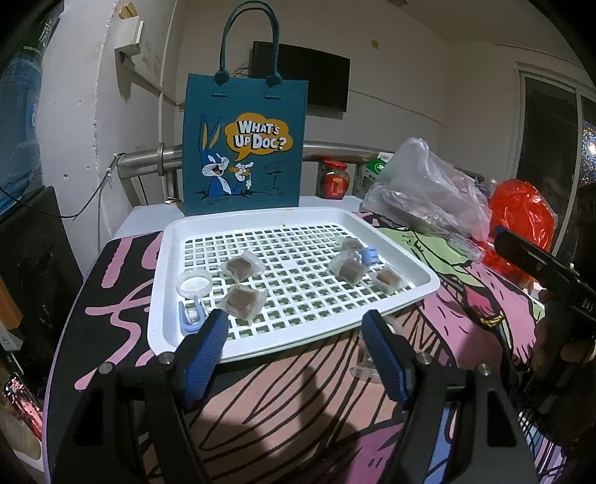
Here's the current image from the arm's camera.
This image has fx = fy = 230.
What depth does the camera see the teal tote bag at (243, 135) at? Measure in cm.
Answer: approx. 42 cm
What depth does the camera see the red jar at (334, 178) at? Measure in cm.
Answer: approx. 58 cm
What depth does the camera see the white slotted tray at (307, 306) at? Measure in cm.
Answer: approx. 23 cm
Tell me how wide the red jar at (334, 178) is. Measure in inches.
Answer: approx. 3 in
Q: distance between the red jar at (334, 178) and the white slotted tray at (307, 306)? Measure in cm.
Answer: approx. 43 cm
